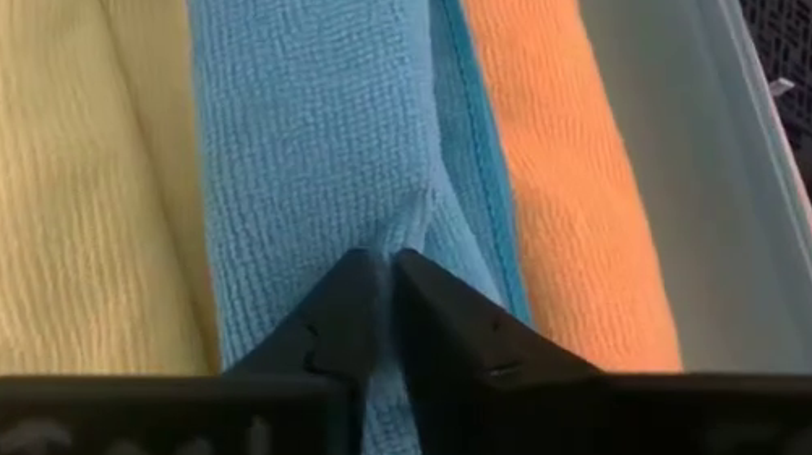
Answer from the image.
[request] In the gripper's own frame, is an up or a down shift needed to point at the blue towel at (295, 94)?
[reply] Up.
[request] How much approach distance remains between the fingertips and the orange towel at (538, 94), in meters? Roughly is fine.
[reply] About 0.04 meters.
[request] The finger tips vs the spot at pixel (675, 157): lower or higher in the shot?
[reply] Lower.
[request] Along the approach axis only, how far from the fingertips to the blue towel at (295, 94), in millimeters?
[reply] About 8 millimeters.
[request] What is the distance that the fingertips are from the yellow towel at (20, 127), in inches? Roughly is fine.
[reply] About 3 inches.
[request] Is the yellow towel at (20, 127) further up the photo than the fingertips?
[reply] Yes.
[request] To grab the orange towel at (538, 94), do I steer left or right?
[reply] Right.
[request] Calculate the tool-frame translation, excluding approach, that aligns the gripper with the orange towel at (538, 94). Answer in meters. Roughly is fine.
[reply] 0.04 meters right, 0.03 meters up.
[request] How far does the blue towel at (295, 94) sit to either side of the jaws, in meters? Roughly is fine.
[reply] 0.02 meters left.
